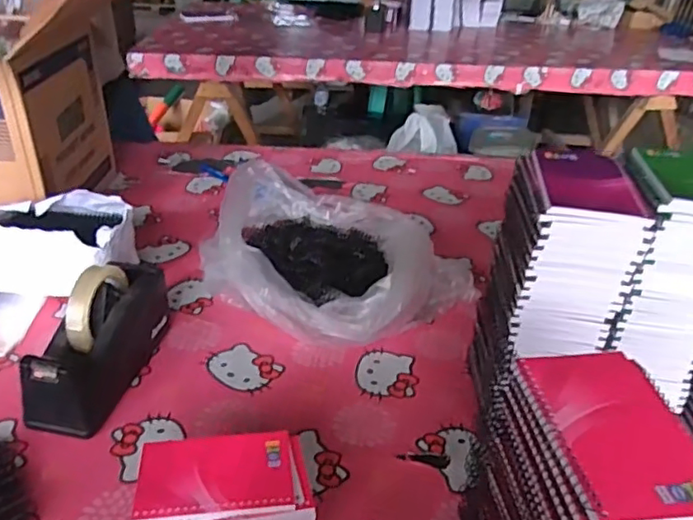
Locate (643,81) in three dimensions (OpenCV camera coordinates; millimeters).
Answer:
(1147, -689, 2322)

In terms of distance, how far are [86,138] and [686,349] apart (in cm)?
95.5

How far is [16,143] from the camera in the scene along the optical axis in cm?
84.6

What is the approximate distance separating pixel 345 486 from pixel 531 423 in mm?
256

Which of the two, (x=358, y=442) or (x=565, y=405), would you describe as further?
(x=358, y=442)

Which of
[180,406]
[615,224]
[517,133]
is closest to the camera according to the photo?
[615,224]

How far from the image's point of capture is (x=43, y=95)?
0.872 meters

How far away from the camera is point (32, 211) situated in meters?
0.834

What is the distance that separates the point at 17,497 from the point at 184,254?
0.476 meters

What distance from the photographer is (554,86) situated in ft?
7.496

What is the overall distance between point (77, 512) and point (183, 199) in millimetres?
671

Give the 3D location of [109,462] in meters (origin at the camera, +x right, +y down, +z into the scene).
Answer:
(-0.239, 0.204, 0.590)

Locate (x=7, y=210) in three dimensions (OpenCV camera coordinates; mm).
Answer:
(-483, -70, 831)

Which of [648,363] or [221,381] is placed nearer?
[648,363]

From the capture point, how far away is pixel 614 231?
1.598 ft

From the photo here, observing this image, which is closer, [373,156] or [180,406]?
[180,406]

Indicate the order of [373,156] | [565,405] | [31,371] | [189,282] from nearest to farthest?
[565,405] → [31,371] → [189,282] → [373,156]

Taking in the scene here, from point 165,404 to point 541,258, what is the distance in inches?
17.14

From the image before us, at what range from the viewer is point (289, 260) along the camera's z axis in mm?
831

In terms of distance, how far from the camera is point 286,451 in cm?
53.4

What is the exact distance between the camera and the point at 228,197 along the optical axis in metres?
0.880

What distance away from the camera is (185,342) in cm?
75.5

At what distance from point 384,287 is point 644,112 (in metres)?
2.204
